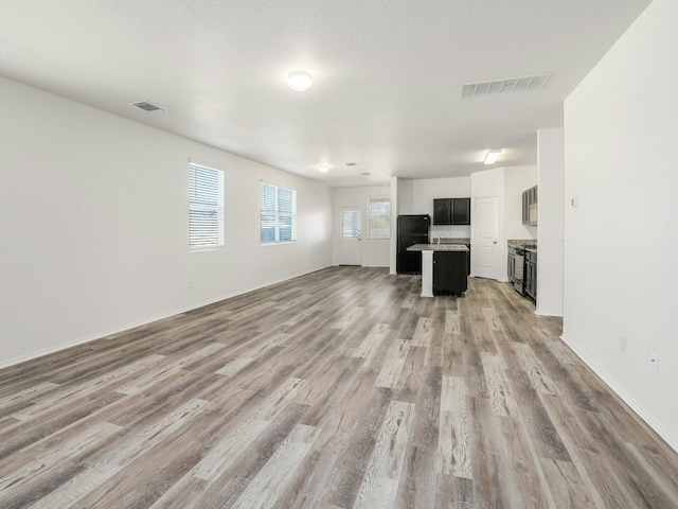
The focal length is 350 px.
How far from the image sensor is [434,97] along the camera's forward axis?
368 cm

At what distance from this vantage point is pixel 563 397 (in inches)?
98.2

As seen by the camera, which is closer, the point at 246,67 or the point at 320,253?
the point at 246,67

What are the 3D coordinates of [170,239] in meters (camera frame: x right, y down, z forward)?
(-2.40, -0.22, 4.95)

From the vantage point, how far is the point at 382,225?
10664mm

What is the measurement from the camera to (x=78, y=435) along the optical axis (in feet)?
6.79

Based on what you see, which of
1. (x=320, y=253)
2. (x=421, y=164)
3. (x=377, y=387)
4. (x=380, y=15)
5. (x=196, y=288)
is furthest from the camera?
(x=320, y=253)

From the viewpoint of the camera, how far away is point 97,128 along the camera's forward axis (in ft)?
12.9

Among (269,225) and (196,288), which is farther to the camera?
(269,225)

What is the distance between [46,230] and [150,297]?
151cm

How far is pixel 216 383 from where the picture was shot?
9.05 feet

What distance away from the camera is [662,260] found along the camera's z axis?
79.1 inches

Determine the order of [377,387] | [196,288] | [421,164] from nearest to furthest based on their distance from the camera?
[377,387], [196,288], [421,164]

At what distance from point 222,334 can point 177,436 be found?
2038 mm

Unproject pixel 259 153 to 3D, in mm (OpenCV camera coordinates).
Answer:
(-1429, -1807, 6219)

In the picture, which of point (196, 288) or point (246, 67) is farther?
point (196, 288)

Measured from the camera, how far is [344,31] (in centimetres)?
245

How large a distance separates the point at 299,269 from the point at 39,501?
7437mm

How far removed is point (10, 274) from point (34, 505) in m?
2.52

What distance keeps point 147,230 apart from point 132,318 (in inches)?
45.0

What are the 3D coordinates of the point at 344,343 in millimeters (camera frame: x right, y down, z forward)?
(63, 950, 3740)

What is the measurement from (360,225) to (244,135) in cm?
617

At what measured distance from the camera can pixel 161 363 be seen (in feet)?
10.5
